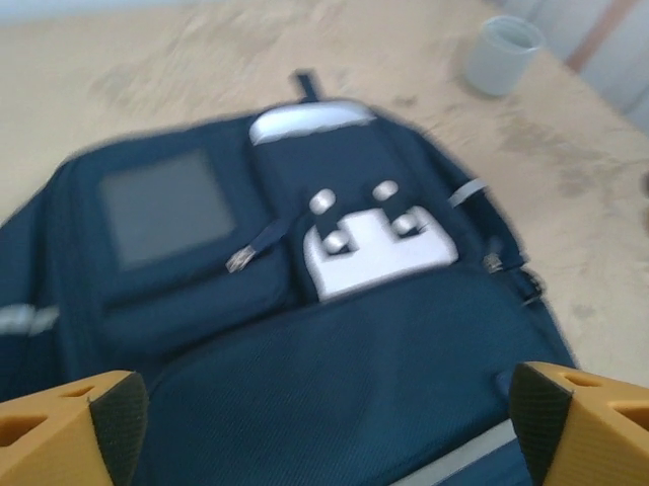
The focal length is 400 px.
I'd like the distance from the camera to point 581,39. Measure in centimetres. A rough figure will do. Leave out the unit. 65
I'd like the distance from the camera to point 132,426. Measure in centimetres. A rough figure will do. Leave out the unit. 9
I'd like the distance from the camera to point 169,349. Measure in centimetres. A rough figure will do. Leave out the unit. 23
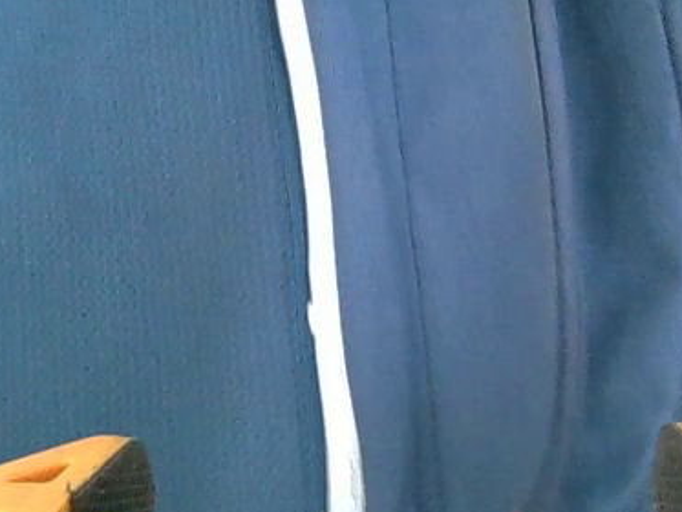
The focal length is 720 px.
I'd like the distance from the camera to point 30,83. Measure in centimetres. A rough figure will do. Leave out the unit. 19
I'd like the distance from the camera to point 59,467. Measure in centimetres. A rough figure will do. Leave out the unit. 8
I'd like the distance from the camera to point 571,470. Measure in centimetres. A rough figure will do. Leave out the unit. 15
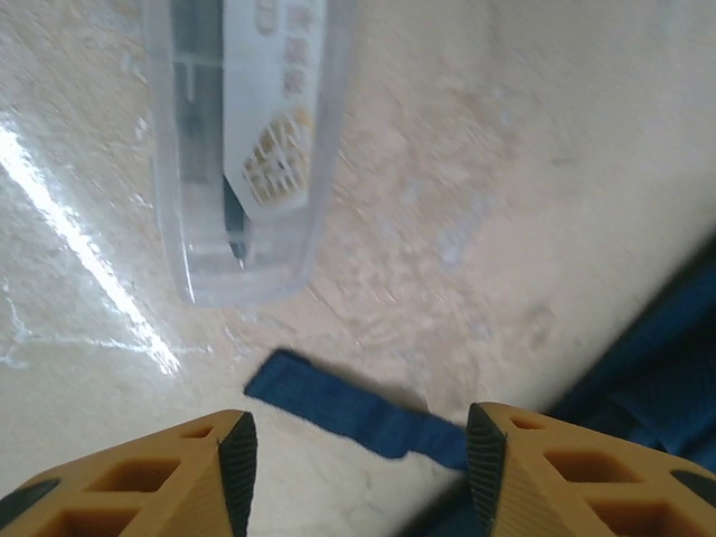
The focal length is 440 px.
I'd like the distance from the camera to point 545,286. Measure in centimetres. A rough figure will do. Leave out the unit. 20
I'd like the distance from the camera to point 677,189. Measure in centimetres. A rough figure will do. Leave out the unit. 19
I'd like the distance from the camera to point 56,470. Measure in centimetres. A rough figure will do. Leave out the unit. 7
